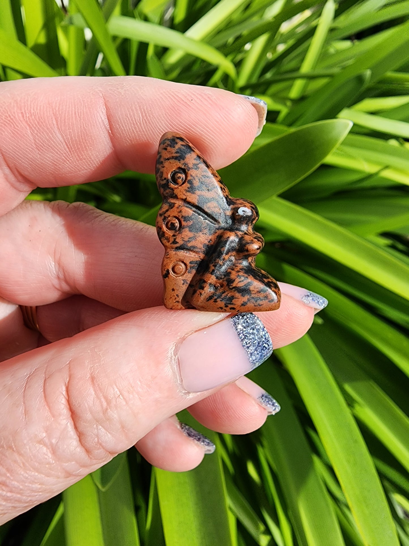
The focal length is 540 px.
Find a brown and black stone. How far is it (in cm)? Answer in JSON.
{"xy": [207, 237], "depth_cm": 11.3}
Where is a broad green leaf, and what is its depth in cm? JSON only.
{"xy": [283, 160], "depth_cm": 13.1}
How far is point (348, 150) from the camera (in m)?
0.16
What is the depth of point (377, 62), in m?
0.15
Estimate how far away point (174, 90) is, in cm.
12.6
